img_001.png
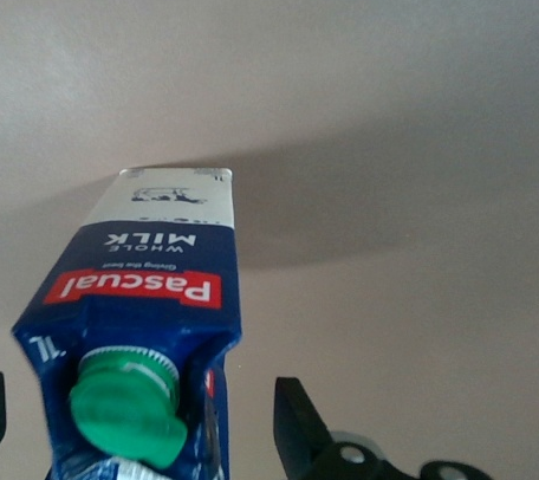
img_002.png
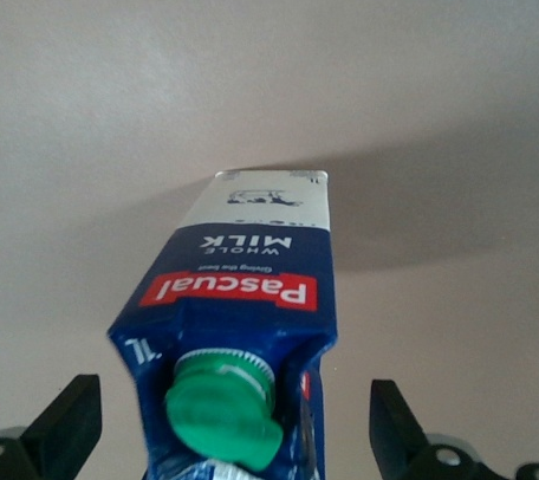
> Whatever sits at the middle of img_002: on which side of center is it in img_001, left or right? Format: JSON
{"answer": "left"}
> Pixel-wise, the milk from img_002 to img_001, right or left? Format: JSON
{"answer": "left"}
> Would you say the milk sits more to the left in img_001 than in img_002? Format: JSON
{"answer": "yes"}
